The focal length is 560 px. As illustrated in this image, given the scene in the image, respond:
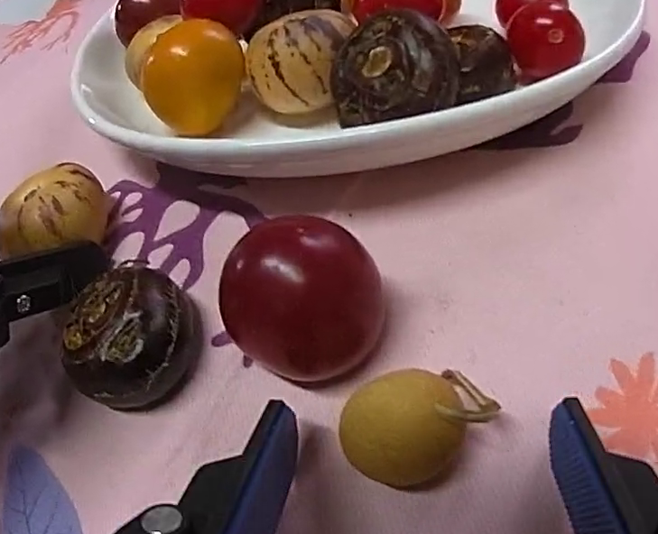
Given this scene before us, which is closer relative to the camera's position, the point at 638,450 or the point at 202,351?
the point at 638,450

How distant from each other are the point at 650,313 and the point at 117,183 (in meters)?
0.195

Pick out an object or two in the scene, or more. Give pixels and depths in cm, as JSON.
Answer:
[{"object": "striped fruit", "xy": [49, 211], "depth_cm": 16.6}, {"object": "small yellow fruit", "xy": [401, 426], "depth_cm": 11.0}]

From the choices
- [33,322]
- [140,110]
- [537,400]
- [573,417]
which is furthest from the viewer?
[140,110]

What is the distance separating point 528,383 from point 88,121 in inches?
6.59

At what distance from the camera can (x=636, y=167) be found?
16.3 cm

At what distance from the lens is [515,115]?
5.83 inches

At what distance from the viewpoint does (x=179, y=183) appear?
0.200 meters

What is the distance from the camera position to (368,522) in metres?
0.117

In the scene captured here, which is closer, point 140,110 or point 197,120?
point 197,120

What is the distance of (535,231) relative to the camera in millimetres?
155

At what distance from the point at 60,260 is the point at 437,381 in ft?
0.386

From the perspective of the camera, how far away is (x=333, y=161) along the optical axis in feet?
0.500

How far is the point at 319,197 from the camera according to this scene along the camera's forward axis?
0.181 m

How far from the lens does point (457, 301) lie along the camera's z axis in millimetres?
147

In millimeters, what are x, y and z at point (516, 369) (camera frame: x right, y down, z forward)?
(46, 26, 131)

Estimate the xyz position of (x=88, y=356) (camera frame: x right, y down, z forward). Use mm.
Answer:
(-64, 23, 136)

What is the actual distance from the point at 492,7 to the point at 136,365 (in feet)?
0.708
